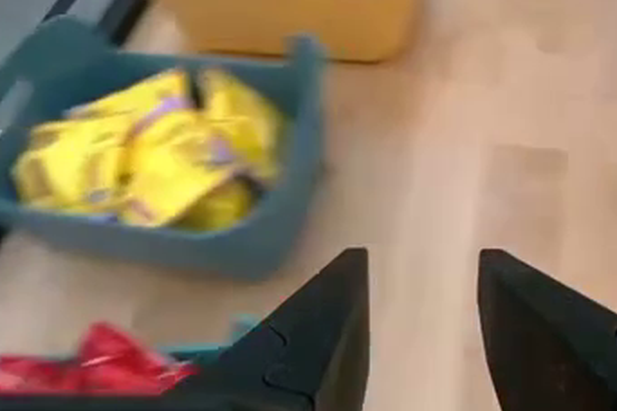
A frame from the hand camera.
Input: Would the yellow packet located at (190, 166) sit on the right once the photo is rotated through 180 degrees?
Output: yes
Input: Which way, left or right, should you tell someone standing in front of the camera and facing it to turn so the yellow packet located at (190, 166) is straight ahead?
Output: right
